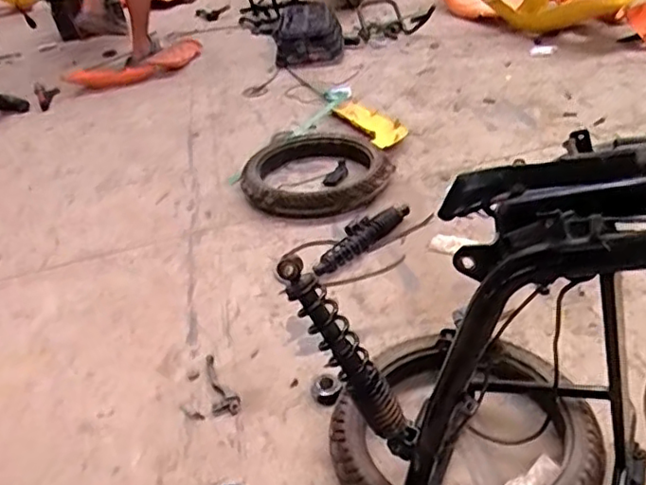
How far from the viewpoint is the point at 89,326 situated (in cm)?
127.7

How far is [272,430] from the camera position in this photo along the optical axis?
100.3 centimetres

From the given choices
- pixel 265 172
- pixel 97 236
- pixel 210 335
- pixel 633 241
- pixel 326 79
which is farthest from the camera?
pixel 326 79

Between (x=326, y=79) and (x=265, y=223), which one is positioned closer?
(x=265, y=223)

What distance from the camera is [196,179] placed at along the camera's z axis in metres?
1.784

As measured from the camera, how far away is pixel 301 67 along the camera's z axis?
2546mm

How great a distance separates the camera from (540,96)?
6.864 ft

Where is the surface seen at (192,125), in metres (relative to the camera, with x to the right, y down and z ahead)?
(-0.442, -0.397, 2.125)

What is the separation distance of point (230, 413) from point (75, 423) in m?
0.264

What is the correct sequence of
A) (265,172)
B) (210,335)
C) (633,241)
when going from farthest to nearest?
(265,172) → (210,335) → (633,241)

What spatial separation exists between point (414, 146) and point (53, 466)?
1.267 metres

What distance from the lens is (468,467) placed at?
2.999ft

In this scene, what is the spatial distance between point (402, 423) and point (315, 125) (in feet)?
4.605

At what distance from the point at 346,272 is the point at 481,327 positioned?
0.750m

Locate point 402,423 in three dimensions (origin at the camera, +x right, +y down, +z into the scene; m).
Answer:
(0.100, 0.229, 0.784)

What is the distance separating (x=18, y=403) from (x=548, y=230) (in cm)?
97.8

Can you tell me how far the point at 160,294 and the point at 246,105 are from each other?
1140 mm

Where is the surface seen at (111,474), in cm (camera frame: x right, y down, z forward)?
(-33.3, 36.5, 98.0)

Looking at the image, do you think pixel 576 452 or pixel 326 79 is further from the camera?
pixel 326 79

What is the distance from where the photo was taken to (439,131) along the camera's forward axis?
1.965 meters

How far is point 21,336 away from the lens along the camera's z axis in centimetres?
127.5

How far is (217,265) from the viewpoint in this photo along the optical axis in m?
1.403
